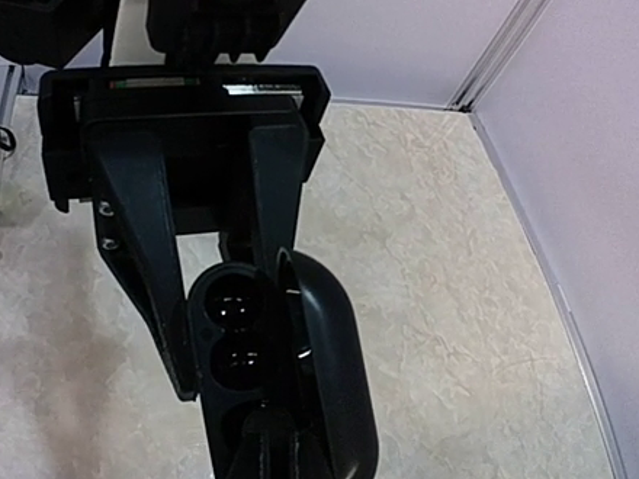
Q1. Pixel x=395, y=187 and pixel x=39, y=212: which is further from the camera? Tell me briefly.
A1. Of pixel x=395, y=187 and pixel x=39, y=212, the one sitting further away is pixel x=395, y=187.

Q2. Pixel x=555, y=373 — depth? Answer in cm. Tell me briefly.
A2. Pixel x=555, y=373 is at a depth of 59.2cm.

Q3. Of pixel x=267, y=202 and pixel x=299, y=450, which is a longer way from the camera? Tell me briefly.
A3. Of pixel x=267, y=202 and pixel x=299, y=450, the one with the larger depth is pixel x=267, y=202.

Q4. Depth estimate for pixel x=278, y=231, please. Answer in cm. Tell me briefly.
A4. In this image, the depth of pixel x=278, y=231 is roughly 14.2cm.

